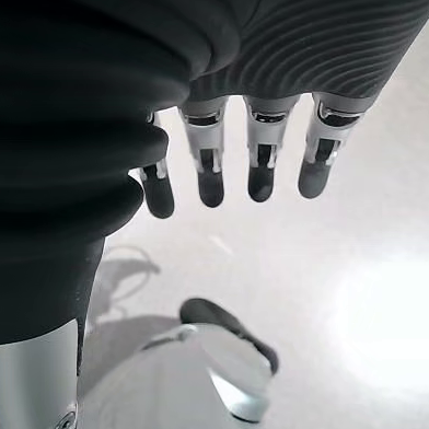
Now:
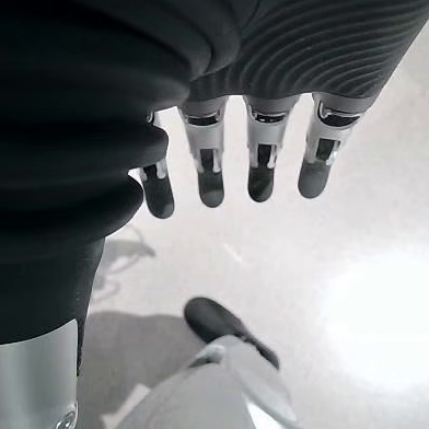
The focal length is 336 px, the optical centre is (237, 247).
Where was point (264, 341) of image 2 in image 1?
[262, 339]
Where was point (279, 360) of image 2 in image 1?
[278, 357]
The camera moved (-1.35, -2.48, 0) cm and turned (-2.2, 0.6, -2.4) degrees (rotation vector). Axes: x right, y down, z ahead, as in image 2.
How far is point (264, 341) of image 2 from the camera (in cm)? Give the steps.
Match in image 1: (262, 339)
Lens distortion: small
With the camera's turn undone = (262, 339) rotated by (2.2, -0.6, 2.4) degrees = (255, 326)
Shift in y = 326 − 341 = -15 px
Pixels from centre = 326 − 247 = 79 px
Depth = (focal length × move down − pixels from centre × move ahead) / shift = (336 × (-2.48) − 79 × 0) / (-15) = (-833.28 − 0) / (-15) = -833.28 / (-15) = 55.6 cm
